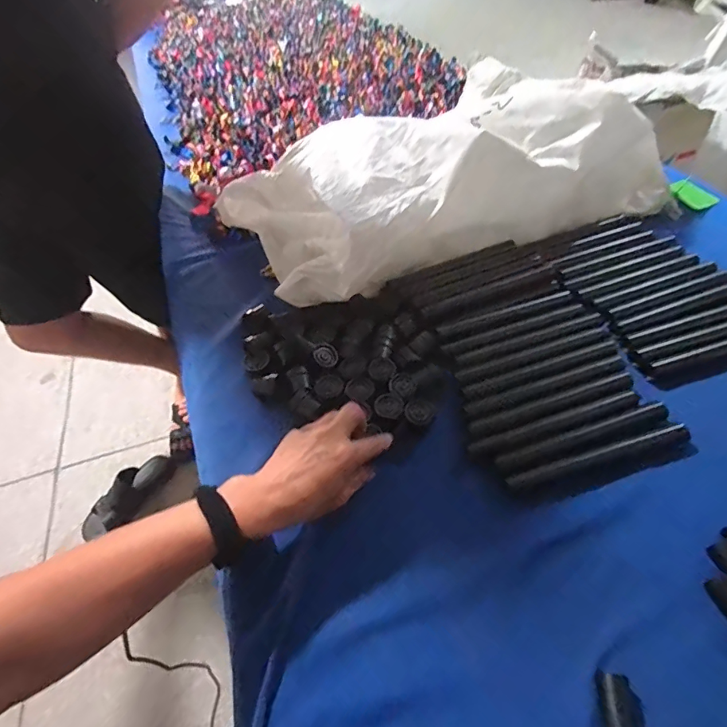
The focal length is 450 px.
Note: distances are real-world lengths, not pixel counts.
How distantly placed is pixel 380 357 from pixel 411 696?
0.361 metres

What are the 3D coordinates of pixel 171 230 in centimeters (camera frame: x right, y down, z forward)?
(-37.5, -25.9, 87.8)

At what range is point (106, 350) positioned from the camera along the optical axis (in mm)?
1148

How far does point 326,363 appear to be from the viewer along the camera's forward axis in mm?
586

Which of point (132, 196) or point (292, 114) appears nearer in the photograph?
point (292, 114)

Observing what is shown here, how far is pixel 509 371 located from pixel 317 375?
0.249m

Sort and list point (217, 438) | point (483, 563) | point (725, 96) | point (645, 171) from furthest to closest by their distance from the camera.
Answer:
point (725, 96), point (645, 171), point (217, 438), point (483, 563)

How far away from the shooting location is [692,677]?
391 mm

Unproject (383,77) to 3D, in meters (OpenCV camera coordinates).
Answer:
(0.059, -0.861, 1.351)

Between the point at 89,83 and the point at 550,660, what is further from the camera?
the point at 89,83

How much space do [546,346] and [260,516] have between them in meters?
0.427

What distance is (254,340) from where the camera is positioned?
62.7 centimetres

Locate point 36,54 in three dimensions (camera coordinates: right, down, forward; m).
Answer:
(-0.685, -0.648, 0.943)

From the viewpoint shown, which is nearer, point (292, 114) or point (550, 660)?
point (550, 660)

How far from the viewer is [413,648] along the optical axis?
1.289 feet

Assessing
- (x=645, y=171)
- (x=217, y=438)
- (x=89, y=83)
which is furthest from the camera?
(x=89, y=83)

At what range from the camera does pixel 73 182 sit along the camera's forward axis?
1.217 metres

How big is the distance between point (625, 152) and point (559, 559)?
2.137 ft

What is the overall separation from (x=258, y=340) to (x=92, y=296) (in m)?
0.719

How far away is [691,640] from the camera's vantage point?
402 mm

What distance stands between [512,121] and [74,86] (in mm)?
995

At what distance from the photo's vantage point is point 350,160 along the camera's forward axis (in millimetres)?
607

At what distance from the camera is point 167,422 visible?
1436mm
